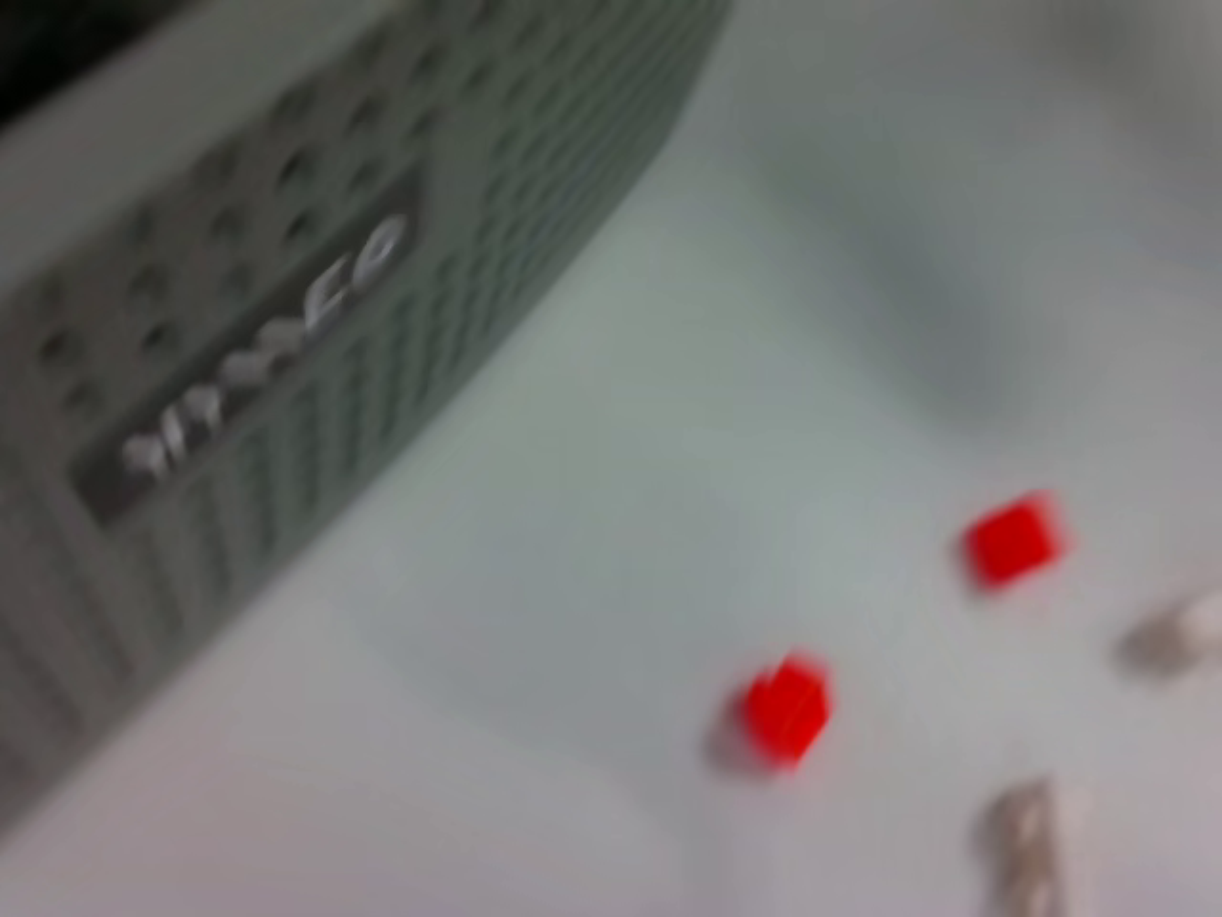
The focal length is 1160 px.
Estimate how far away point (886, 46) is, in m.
0.334
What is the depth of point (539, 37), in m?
0.157
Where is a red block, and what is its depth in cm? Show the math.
Location: (1012, 543)
Edges: (971, 563), (1055, 521)
Span in the image = √((1055 - 971)² + (563 - 521)²) = 94 px
Real span ≈ 2.1 cm
Depth = focal length × real span / span in the image = 1160 × 2.1 / 94 = 25.9 cm
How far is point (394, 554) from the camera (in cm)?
24.8
